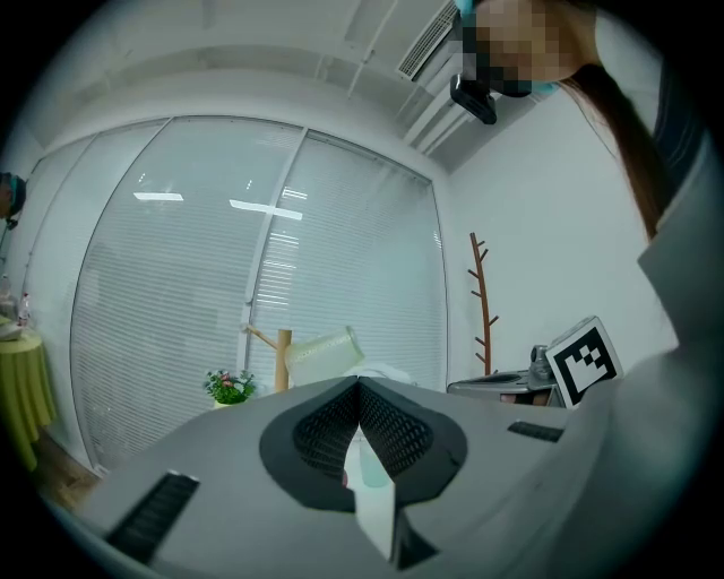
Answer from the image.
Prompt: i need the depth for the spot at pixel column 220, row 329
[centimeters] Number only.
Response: 52

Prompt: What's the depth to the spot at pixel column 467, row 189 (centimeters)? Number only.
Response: 125

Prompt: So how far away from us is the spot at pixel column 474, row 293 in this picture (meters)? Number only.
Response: 1.00

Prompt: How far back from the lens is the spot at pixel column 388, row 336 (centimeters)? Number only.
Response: 81

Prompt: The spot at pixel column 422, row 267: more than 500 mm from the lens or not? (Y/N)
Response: Y.

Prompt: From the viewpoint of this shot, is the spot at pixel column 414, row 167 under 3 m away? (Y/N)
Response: Y.

